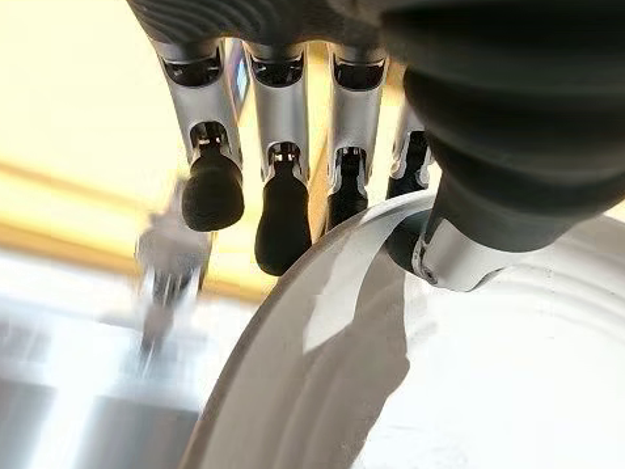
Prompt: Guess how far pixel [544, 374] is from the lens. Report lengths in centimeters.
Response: 13 centimeters

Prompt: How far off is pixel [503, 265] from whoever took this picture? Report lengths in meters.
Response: 0.09 meters

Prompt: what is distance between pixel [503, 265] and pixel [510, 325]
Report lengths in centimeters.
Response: 6 centimeters

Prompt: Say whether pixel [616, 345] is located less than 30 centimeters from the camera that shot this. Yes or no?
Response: Yes

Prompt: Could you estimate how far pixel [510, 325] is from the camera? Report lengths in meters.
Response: 0.14 meters

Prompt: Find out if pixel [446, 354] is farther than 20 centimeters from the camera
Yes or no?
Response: No

